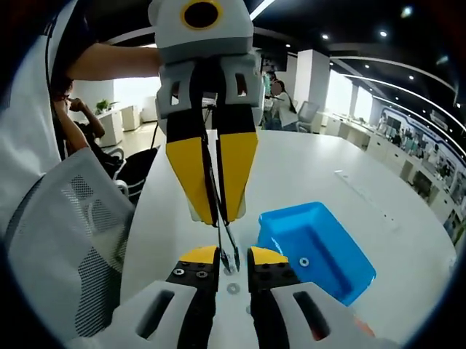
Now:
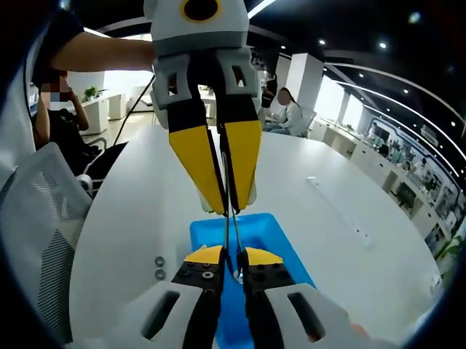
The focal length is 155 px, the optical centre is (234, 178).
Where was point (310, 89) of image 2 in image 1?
[319, 85]
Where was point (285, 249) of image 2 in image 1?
[337, 234]
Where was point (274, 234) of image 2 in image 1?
[325, 220]
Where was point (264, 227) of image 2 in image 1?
[314, 215]
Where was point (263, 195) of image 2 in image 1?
[303, 189]
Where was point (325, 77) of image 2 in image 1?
[332, 71]
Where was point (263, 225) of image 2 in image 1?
[313, 214]
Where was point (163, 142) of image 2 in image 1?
hidden
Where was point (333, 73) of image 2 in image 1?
[340, 66]
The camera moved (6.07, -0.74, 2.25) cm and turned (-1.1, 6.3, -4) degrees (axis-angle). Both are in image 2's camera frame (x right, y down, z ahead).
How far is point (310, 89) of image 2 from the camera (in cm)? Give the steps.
Match in image 1: (319, 85)
Lens distortion: too large to triangulate
Depth by eye ~ 328.7 cm
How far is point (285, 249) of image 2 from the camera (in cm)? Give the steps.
Match in image 1: (337, 234)
Lens distortion: too large to triangulate
Depth by eye ~ 18.3 cm
